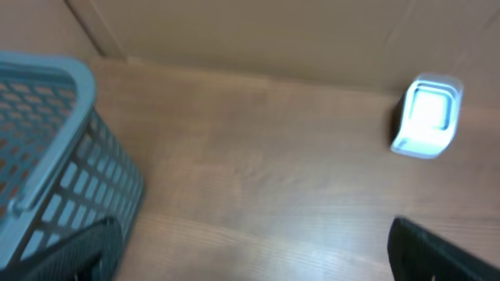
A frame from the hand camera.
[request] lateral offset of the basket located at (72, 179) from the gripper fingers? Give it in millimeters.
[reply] Roughly 199 millimeters left.
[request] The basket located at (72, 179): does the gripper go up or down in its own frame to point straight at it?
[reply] Move the gripper down.
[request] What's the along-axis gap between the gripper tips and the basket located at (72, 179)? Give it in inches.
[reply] 6.4 inches.
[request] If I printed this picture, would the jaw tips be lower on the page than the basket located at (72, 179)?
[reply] Yes.
